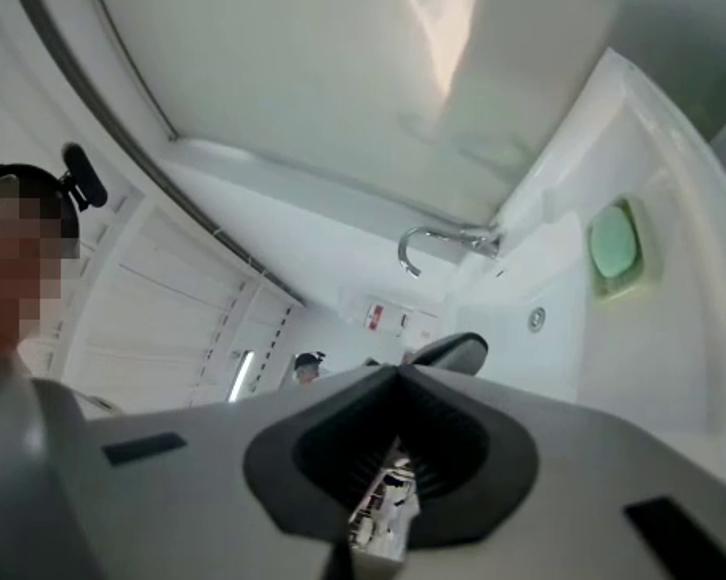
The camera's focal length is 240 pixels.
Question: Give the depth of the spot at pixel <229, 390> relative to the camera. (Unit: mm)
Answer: 3682

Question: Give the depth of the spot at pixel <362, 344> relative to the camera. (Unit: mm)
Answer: 3897

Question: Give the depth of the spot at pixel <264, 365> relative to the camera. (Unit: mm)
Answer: 4301

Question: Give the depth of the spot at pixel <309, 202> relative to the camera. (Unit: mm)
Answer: 931

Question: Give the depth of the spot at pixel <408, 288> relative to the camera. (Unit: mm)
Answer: 1335

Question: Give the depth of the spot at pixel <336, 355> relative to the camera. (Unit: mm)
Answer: 4003

